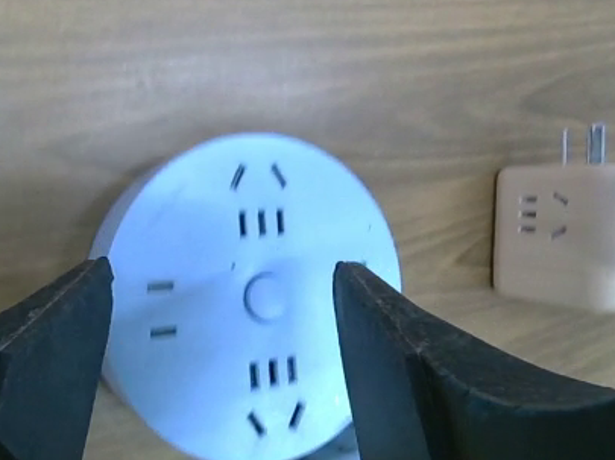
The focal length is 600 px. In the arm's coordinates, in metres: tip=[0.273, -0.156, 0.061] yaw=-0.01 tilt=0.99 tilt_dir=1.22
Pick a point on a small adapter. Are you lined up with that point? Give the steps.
Small adapter: pixel (591, 233)
Going straight down, the gripper lands at: (187, 265)
Gap right in the picture ≈ 0.158 m
Gap up in the picture ≈ 0.007 m
Picture right, in the arm's axes = (cos(yaw), sin(yaw)) = (cos(-0.01), sin(-0.01)) = (1.000, -0.010)
Picture up, in the arm's axes = (-sin(yaw), cos(yaw)) = (0.010, 1.000)
Move = gap right * picture right + gap up * picture up = 0.158 * (1.000, -0.010) + 0.007 * (0.010, 1.000) = (0.158, 0.005) m
Target = tip + move = (0.273, -0.156) + (0.158, 0.005) = (0.431, -0.151) m
Length of the move = sqrt(0.158^2 + 0.005^2) = 0.158 m
Lined up (within 0.02 m)? 0.158 >= 0.02, so no
